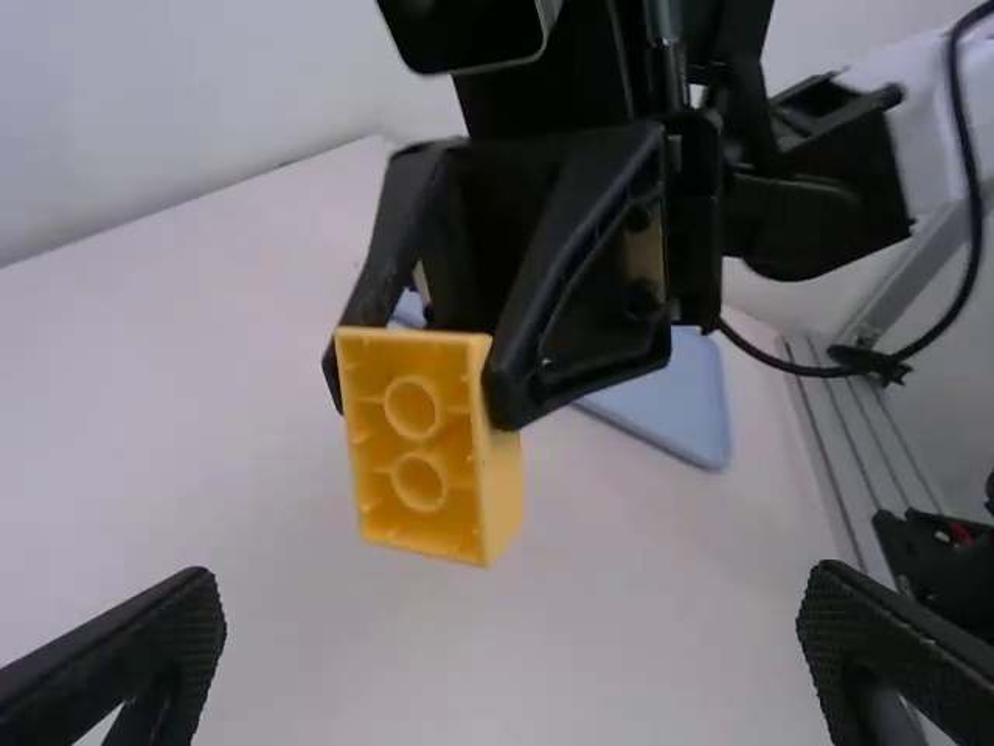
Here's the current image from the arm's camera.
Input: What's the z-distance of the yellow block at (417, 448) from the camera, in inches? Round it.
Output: 5
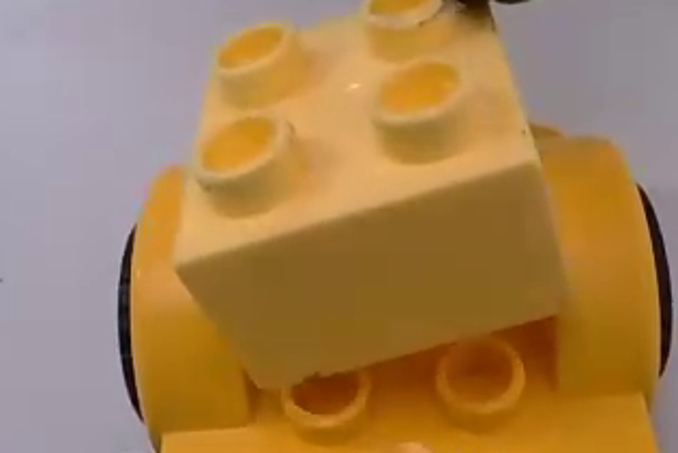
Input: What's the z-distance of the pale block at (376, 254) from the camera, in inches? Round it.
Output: 3
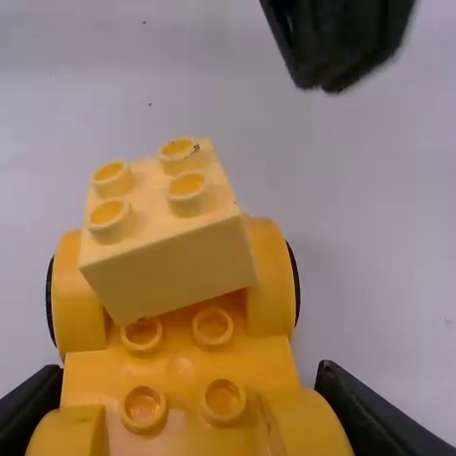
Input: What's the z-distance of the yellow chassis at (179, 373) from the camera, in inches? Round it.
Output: 3
